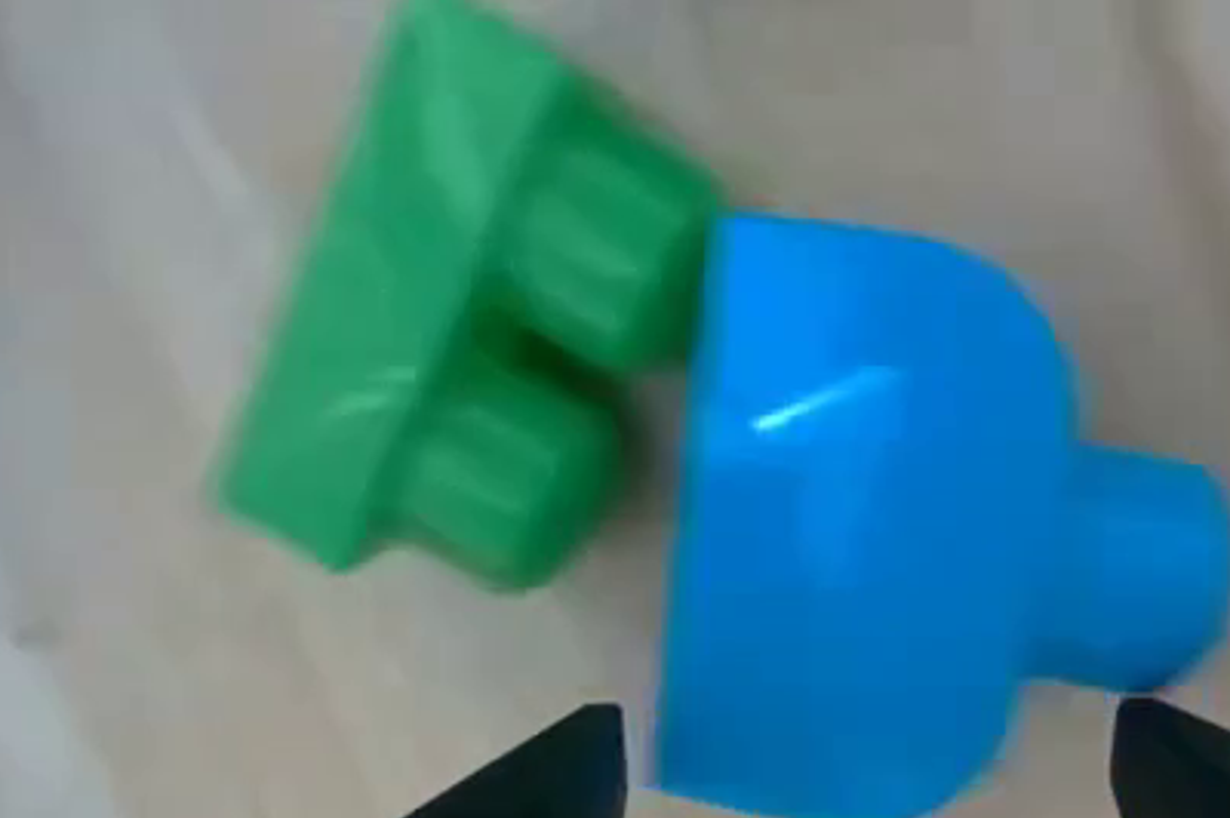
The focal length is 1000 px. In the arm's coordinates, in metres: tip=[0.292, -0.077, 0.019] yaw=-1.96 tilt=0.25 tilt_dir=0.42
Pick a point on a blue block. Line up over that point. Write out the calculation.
Blue block: at (868, 570)
Where the gripper would land: (859, 734)
Gap right in the picture ≈ 0.001 m
Gap up in the picture ≈ 0.020 m
Picture right, in the arm's axes = (cos(yaw), sin(yaw)) = (cos(-1.96), sin(-1.96)) = (-0.379, -0.925)
Picture up, in the arm's axes = (-sin(yaw), cos(yaw)) = (0.925, -0.379)
Move = gap right × picture right + gap up × picture up = 0.001 × (-0.379, -0.925) + 0.020 × (0.925, -0.379) = (0.018, -0.009) m
Goal = tip + move = (0.292, -0.077) + (0.018, -0.009) = (0.310, -0.086) m
Length of the move = √(0.018² + (-0.009)²) = 0.02012 m
Lined up before the move (within 0.02 m)? 0.02012 ≥ 0.02, so no
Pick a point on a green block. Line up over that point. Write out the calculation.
Green block: at (453, 395)
Where the gripper would land: (859, 734)
Gap right in the picture ≈ -0.048 m
Gap up in the picture ≈ 0.038 m
Picture right, in the arm's axes = (cos(yaw), sin(yaw)) = (cos(-1.96), sin(-1.96)) = (-0.379, -0.925)
Picture up, in the arm's axes = (-sin(yaw), cos(yaw)) = (0.925, -0.379)
Move = gap right × picture right + gap up × picture up = -0.048 × (-0.379, -0.925) + 0.038 × (0.925, -0.379) = (0.053, 0.030) m
Goal = tip + move = (0.292, -0.077) + (0.053, 0.030) = (0.345, -0.047) m
Length of the move = √(0.053² + 0.030²) = 0.061 m
Lined up before the move (within 0.02 m)? 0.061 ≥ 0.02, so no
